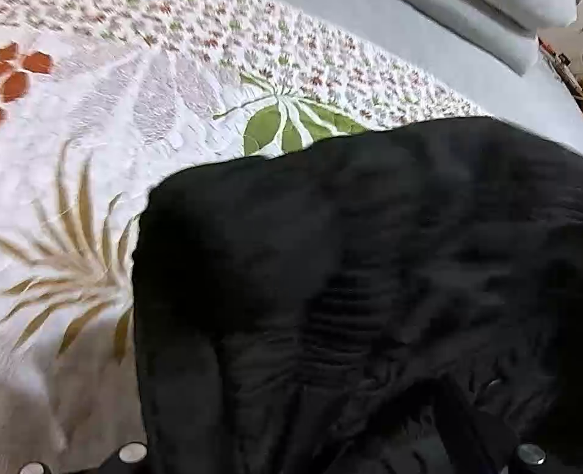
Depth estimate for the grey bed seen at column 394, row 22, please. Roughly is fine.
0.50 metres

need distance the floral quilt seen at column 27, row 193 to the grey bed seen at column 394, row 22
Roughly is fine.
0.55 metres

Depth difference? the point at column 172, row 116 vs. the point at column 20, row 259. Roughly is fine.
0.08 metres

The floral quilt seen at column 27, row 193: less than 0.08 metres from camera?
nope

Let me check the distance from the point at column 172, row 116 to the point at column 20, row 259. Roughly is fine.
0.13 metres

how far apart the point at column 201, row 152 and the point at column 69, row 51
Roughly is fine.
0.14 metres

